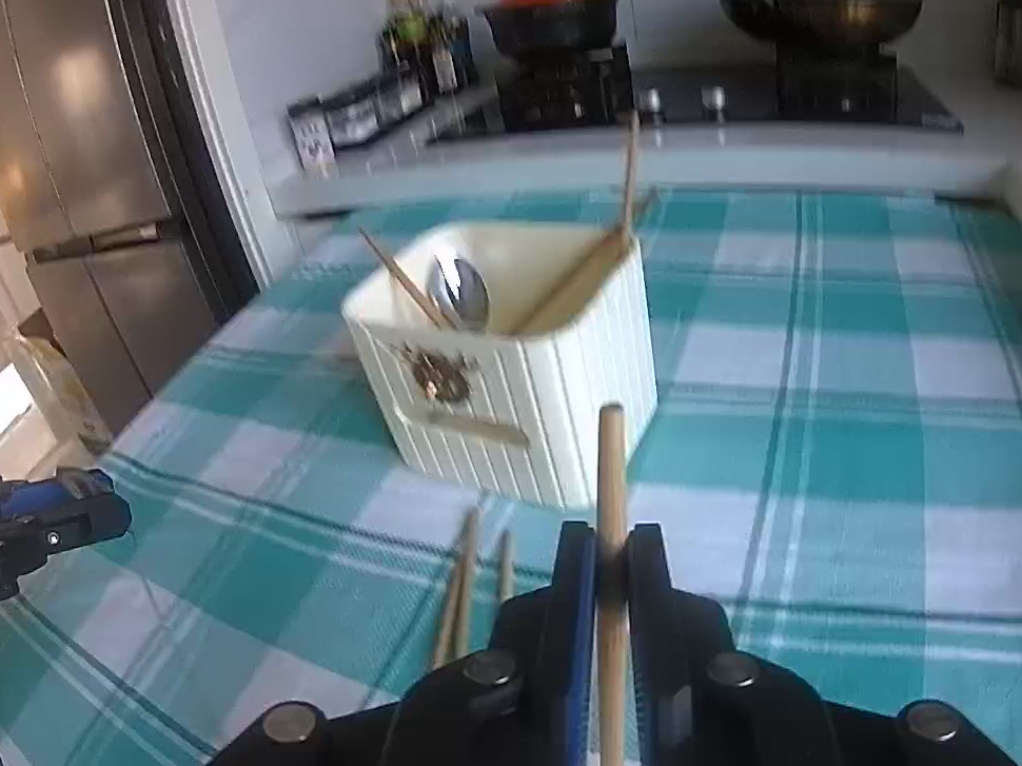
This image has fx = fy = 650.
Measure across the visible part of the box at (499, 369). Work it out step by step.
Actual span ≈ 18.3 cm
Edges: (499, 223), (499, 493)
Span in the image = 493 - 223 = 270 px
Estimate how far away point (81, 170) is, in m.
0.896
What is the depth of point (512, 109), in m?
0.965
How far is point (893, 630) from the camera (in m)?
0.286
